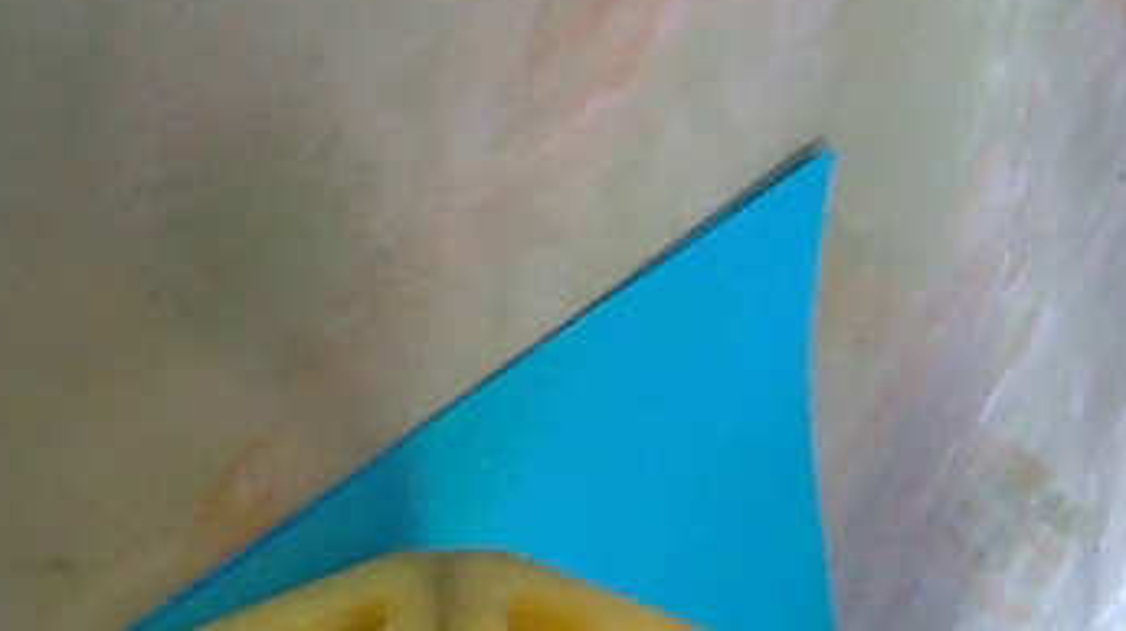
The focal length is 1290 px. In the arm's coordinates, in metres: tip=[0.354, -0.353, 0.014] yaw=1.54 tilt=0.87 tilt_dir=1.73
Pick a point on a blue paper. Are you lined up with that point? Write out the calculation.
Blue paper: pixel (636, 459)
Going straight down, the gripper lands at: (440, 532)
Gap right in the image: about 0.027 m
Gap up in the image: about -0.008 m, after correcting for the viewing angle (in raw pixels, the point is above the landing spot)
Image right, in the arm's axes = (cos(yaw), sin(yaw)) = (cos(1.54), sin(1.54)) = (0.031, 1.000)
Image up, in the arm's axes = (-sin(yaw), cos(yaw)) = (-1.000, 0.031)
Move = gap right * image right + gap up * image up = 0.027 * (0.031, 1.000) + (-0.008) * (-1.000, 0.031) = (0.009, 0.027) m
Goal = tip + move = (0.354, -0.353) + (0.009, 0.027) = (0.363, -0.326) m
Length of the move = sqrt(0.009^2 + 0.027^2) = 0.028 m
Lined up (within 0.02 m)? 0.028 >= 0.02, so no
